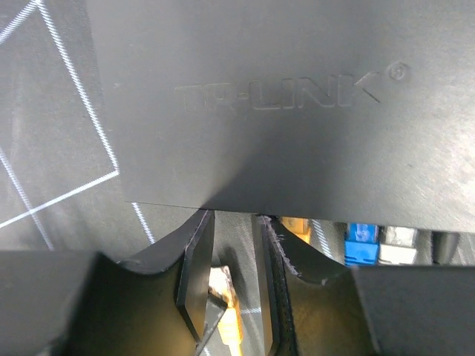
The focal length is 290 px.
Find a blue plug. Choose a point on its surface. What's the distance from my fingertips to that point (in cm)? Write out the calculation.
Where the fingertips would meet: at (233, 212), depth ~ 14.9 cm
Blue plug: at (362, 241), depth ~ 12.6 cm
Forward = object depth - fingertip depth = 12.6 - 14.9 = -2.3 cm
Right of the fingertips ~ 5.7 cm
Down from the fingertips ~ 1.0 cm
Distance = sqrt(forward**2 + right**2 + down**2) = sqrt((-2.3)**2 + 5.7**2 + 1.0**2) = 6.2 cm
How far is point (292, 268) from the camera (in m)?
0.072
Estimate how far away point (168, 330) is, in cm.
6.6
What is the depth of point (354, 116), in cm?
10.0
